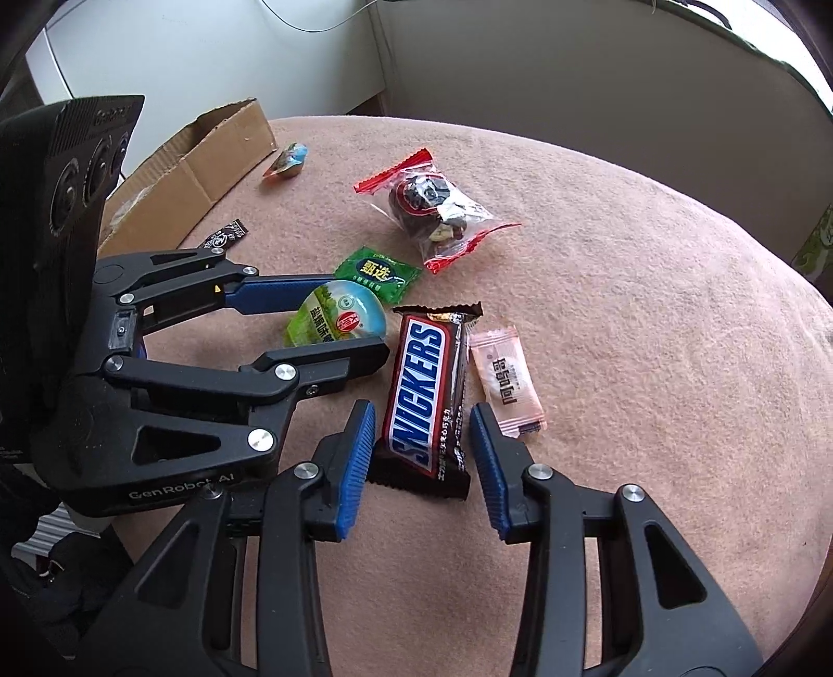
Need depth of the pale pink wafer packet from the camera. I need it in centimeters. 13.7 cm.
I'd like to know the width of the pale pink wafer packet. I need it in centimeters. 2.0 cm.
Give me the range from the camera to the cardboard box at pixel <163, 179>. I need it in centimeters. 17.6 cm.
